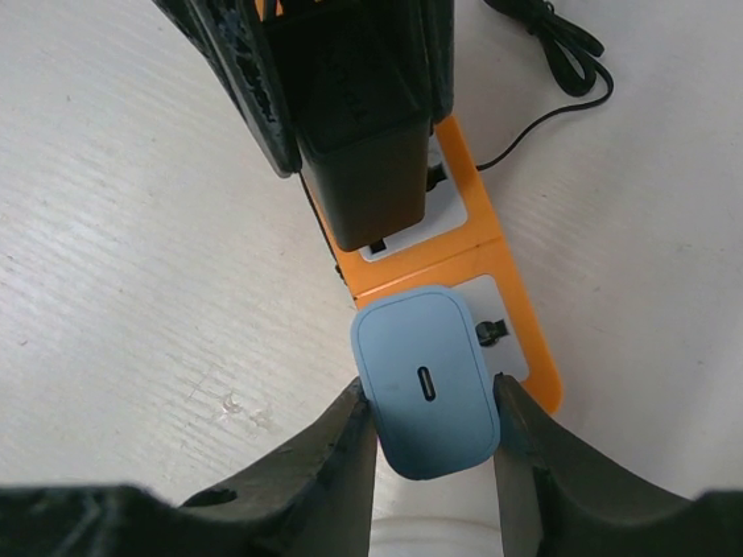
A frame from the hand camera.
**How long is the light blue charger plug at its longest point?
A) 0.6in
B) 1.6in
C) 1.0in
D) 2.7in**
B

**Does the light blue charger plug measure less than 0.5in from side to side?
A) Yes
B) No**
B

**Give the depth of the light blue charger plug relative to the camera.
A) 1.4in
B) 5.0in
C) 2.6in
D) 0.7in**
B

